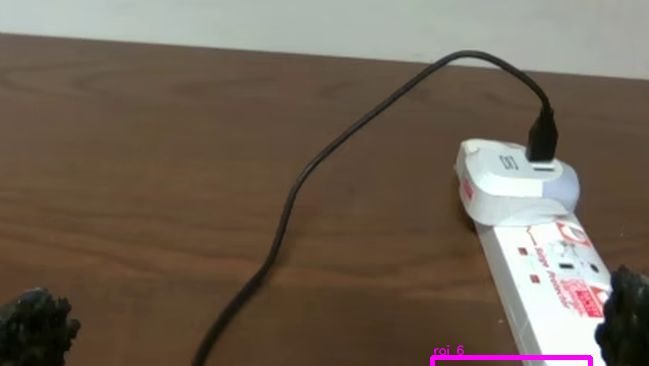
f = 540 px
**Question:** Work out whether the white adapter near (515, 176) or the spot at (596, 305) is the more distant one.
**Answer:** white adapter near (515, 176)

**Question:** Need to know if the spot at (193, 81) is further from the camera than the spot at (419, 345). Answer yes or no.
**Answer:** yes

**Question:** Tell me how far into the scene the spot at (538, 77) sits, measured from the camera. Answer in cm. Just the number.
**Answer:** 59.0

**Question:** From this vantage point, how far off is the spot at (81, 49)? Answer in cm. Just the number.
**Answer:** 57.6

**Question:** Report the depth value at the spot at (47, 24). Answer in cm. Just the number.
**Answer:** 59.0

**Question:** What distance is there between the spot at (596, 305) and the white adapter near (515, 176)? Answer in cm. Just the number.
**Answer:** 8.5

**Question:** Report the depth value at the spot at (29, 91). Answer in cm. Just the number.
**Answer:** 49.4

